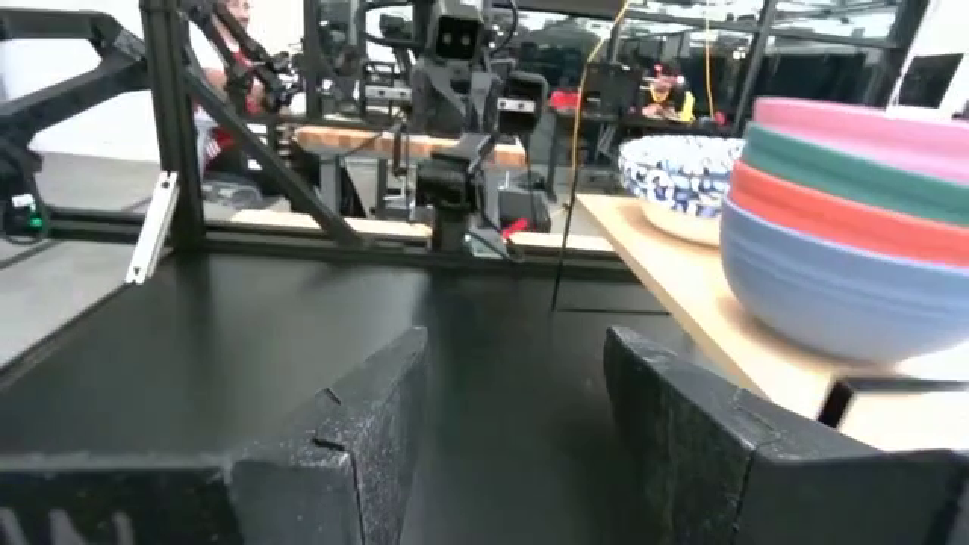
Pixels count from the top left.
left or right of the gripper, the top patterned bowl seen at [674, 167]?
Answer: right
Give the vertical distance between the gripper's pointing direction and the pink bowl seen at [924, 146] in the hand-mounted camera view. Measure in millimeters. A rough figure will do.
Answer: up: 34 millimeters
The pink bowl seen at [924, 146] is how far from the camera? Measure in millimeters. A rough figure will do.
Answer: ~197 millimeters
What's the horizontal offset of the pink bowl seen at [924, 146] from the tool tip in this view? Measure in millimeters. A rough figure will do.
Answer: right: 168 millimeters
